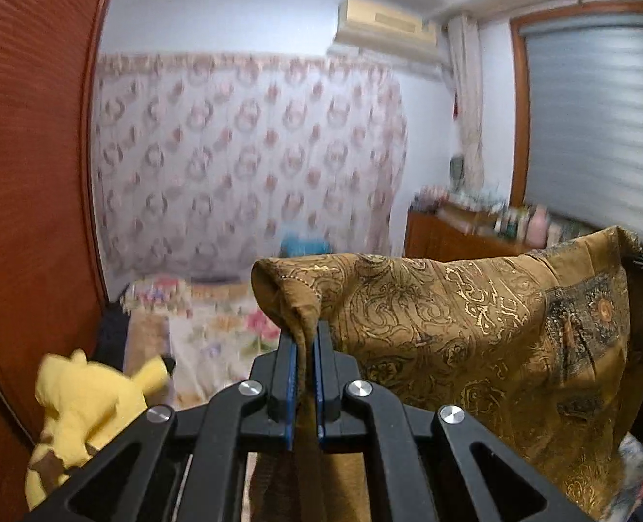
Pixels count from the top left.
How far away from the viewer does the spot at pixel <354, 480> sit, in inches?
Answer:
4.0
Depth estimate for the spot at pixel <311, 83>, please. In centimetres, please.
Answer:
177.9
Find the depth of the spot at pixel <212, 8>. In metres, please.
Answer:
1.370
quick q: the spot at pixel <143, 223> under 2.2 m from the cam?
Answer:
Yes
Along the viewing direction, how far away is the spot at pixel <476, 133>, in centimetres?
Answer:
190.3
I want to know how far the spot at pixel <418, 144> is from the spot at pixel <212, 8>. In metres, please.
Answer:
1.874
